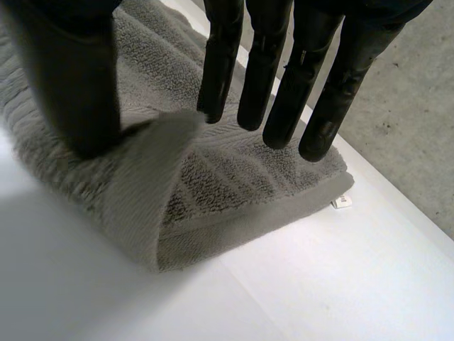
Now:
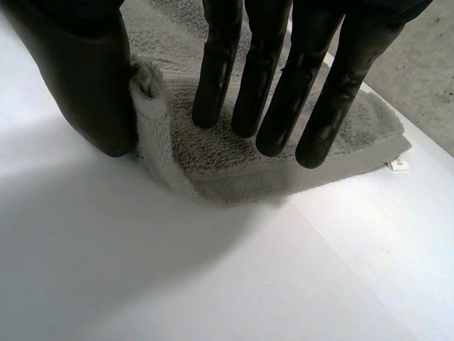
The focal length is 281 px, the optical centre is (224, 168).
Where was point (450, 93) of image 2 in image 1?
[388, 125]
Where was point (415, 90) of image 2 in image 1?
[358, 121]
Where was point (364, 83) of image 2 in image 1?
hidden
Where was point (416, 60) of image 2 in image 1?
[358, 93]
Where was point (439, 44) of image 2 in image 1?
[377, 80]
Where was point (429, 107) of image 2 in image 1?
[371, 137]
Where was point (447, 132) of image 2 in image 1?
[386, 161]
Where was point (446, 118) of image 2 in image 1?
[385, 148]
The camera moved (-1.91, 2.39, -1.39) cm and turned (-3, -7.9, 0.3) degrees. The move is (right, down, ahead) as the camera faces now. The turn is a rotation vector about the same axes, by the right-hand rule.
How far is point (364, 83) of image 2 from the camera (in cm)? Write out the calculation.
Match in image 1: hidden, so can't triangulate
Depth ≈ 59.8 cm
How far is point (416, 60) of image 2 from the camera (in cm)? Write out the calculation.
Match in image 1: (358, 93)
Lens distortion: small
With the camera's turn undone = (358, 93) rotated by (3, 7.9, -0.3) degrees = (412, 69)
Disparity in y = 69 − 60 = 9 px, too small to triangulate
Depth ≈ 53.6 cm
